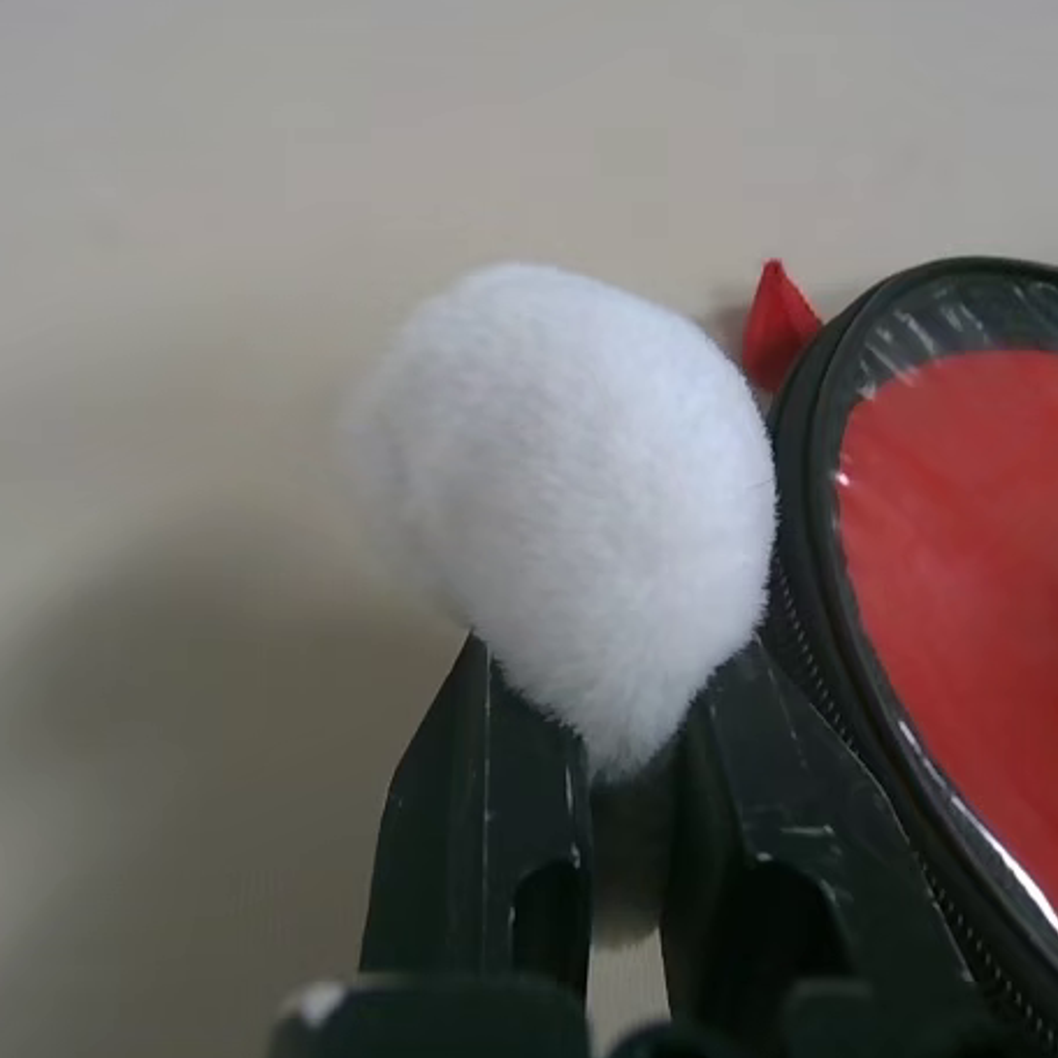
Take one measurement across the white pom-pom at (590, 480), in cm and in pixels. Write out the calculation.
Physical size ~ 3.2 cm
Edge pixels: (450, 612), (723, 357)
Size in the image = sqrt((723 - 450)**2 + (612 - 357)**2) = 374 px
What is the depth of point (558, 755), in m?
0.063
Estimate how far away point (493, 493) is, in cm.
7.0
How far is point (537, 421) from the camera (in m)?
0.070
